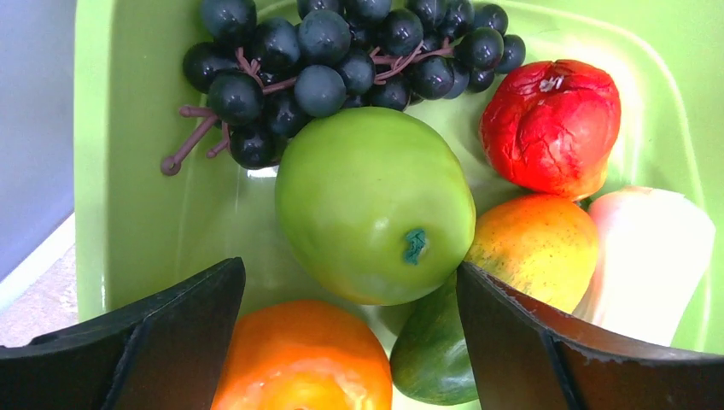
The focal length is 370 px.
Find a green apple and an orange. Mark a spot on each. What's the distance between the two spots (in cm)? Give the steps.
Green apple: at (376, 207), depth ≈ 12.2 cm
Orange: at (305, 363), depth ≈ 14.1 cm
Offset across the image ≈ 6.6 cm
Depth offset = 14.1 − 12.2 = 1.9 cm
Distance = √(offset across the image² + depth offset²) = √(6.6² + 1.9²) = 6.9 cm
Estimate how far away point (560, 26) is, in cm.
18.5
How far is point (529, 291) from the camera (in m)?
0.15
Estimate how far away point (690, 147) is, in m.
0.18
